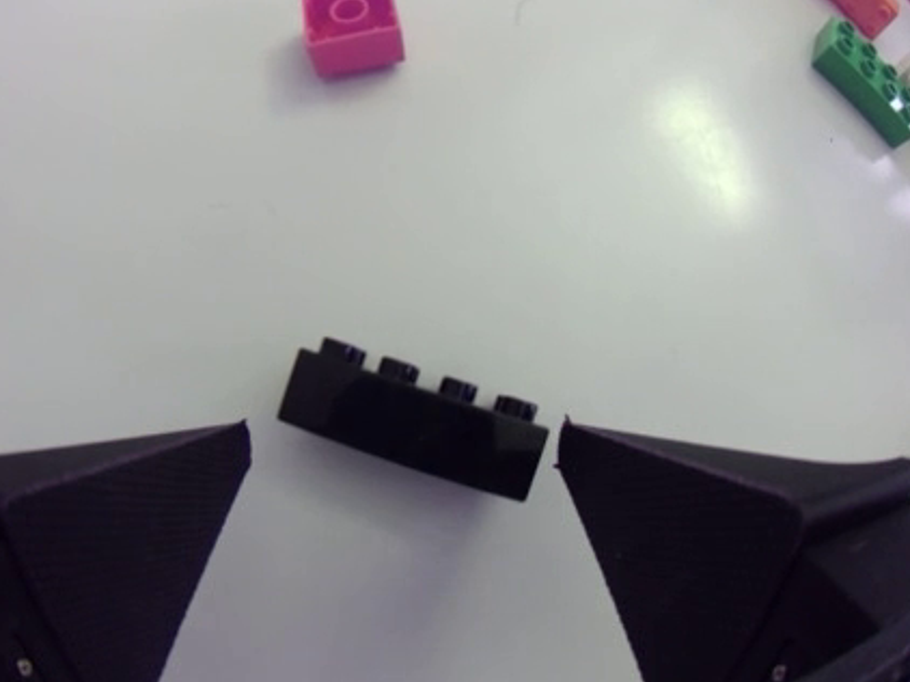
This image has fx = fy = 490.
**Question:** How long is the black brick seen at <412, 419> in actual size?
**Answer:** 6.3 centimetres

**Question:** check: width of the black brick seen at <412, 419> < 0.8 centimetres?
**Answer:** No

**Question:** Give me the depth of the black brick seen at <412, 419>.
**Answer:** 11.1 centimetres

